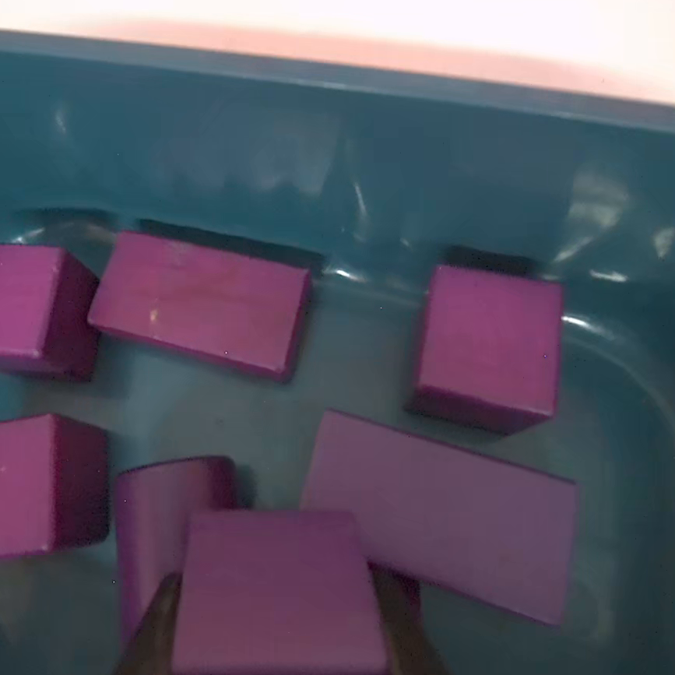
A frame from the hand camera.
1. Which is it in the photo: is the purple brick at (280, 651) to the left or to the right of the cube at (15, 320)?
right
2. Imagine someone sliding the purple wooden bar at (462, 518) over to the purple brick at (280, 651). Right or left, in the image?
left
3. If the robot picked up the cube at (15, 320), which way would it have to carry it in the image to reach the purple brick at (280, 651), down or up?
down
